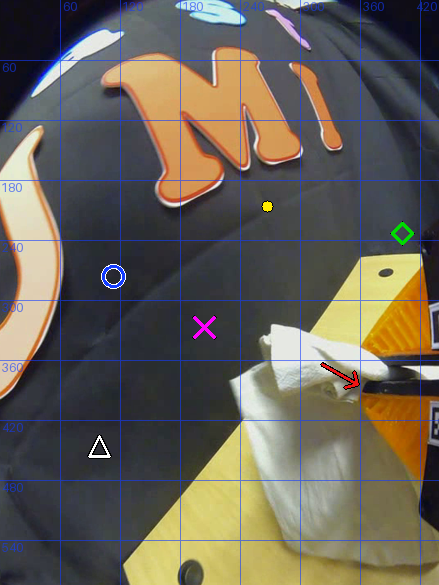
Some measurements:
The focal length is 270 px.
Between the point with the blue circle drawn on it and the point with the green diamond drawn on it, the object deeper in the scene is the point with the green diamond drawn on it.
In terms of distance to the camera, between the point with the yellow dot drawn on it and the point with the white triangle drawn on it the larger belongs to the point with the yellow dot drawn on it.
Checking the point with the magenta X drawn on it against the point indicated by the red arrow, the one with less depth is the point indicated by the red arrow.
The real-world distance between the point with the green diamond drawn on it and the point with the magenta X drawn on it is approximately 100.9 cm.
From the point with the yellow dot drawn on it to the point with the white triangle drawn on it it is 52.2 cm.
